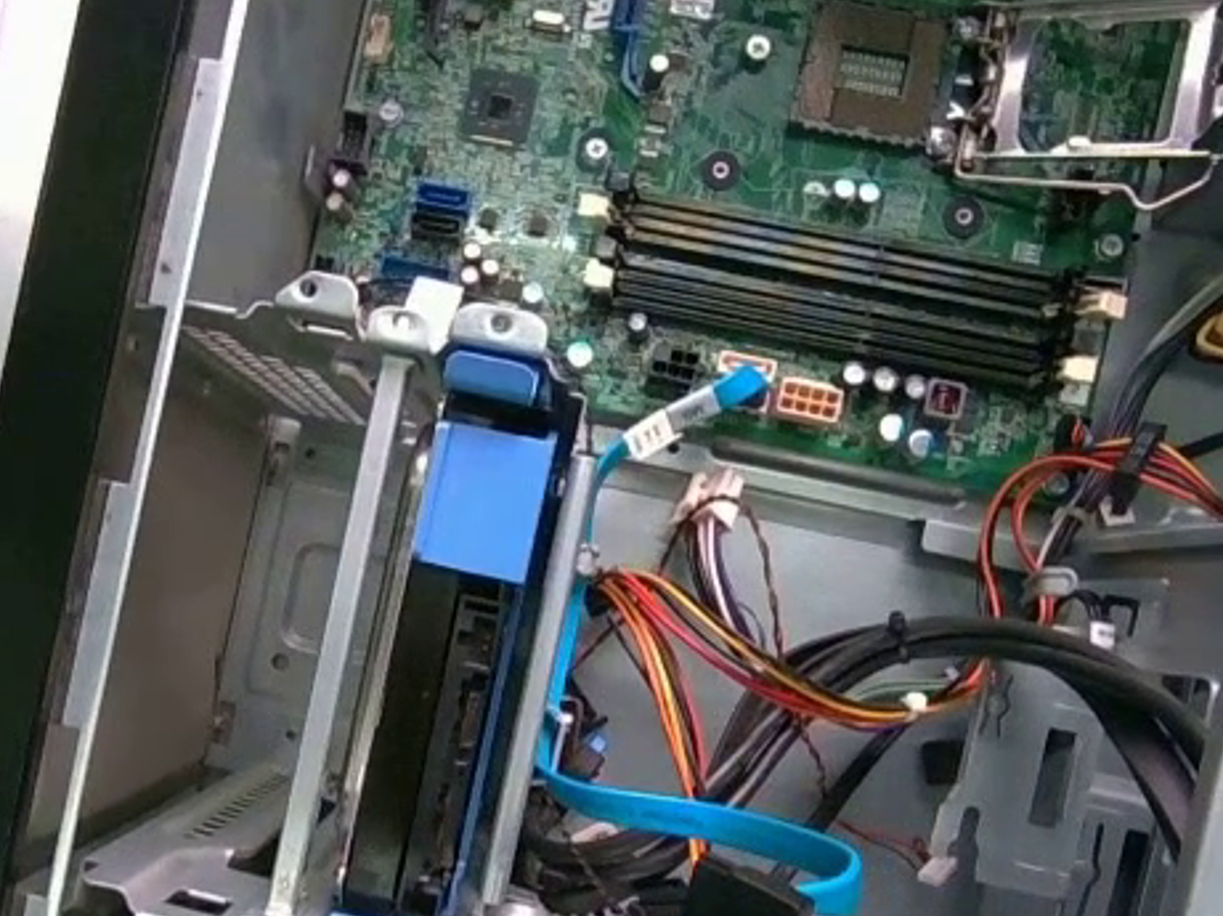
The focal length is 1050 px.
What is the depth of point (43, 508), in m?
0.18
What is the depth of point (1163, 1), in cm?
29.5
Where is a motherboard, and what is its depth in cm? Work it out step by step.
Pixel: (680, 152)
Edge pixels: (349, 106), (1133, 228)
Apparent span = √((1133 - 349)² + (228 - 106)²) = 793 px
Actual span ≈ 24.2 cm
Depth = focal length × actual span / apparent span = 1050 × 24.2 / 793 = 32.0 cm
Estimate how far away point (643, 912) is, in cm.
28.0
